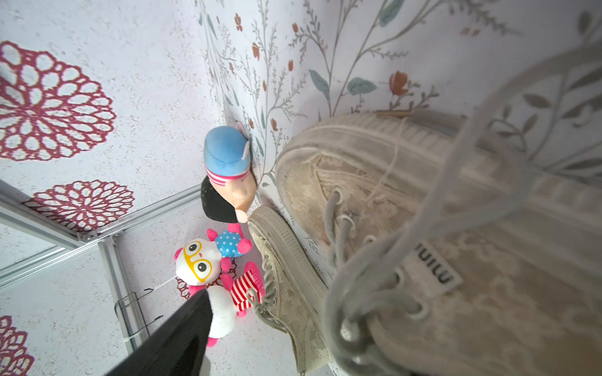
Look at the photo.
How big is the sideways gap from the hand to the shoe near column 289, row 310, and which way (inches)?
left 0.6 inches
What's the vertical misalignment between the gripper heading and the shoe near column 289, row 310, seen in the wrist cam?
[A] up 7.9 inches
[B] down 7.9 inches
B
Along the gripper's forward direction, how far do the fingertips have left to the shoe near column 289, row 310?
[A] 5.3 inches
[B] 11.2 inches
A
